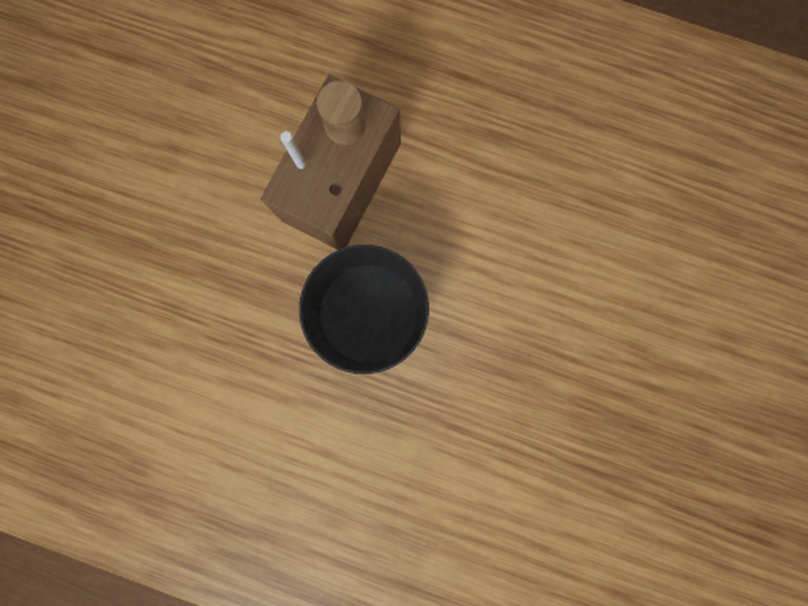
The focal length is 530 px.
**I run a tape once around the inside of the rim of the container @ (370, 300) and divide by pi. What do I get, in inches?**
3.1

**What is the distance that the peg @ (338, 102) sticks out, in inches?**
1.2

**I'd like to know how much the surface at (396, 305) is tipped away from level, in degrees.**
0

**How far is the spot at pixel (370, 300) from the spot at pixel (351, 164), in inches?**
3.8

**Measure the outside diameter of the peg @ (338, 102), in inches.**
1.0

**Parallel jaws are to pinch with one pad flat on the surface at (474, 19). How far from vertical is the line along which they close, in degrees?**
0

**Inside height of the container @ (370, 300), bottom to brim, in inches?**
1.7

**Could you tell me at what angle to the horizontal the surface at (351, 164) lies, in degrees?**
0

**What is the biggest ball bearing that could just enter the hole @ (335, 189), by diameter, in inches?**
0.3

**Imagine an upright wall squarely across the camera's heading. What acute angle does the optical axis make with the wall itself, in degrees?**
5

